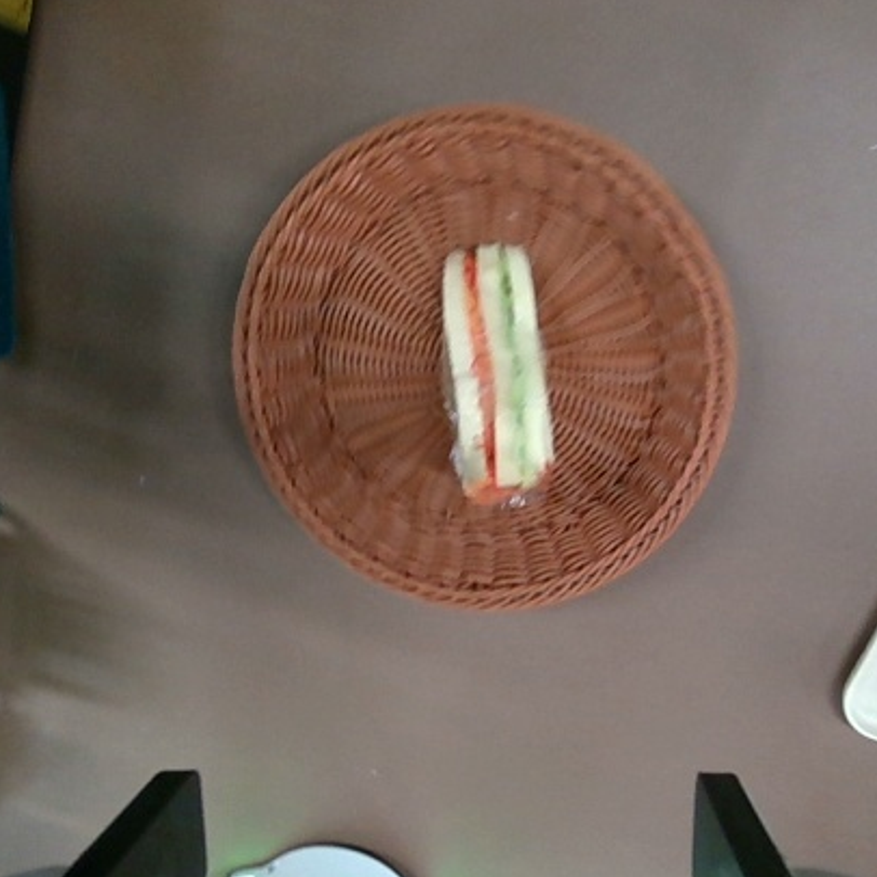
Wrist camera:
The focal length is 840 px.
how do i move the hand so it points straight at the basket at (335, 327), left/right and up/down
left: 10.0cm, then up: 10.9cm
how much further does the gripper need to advance to be level with the basket at (335, 327)
39.0cm
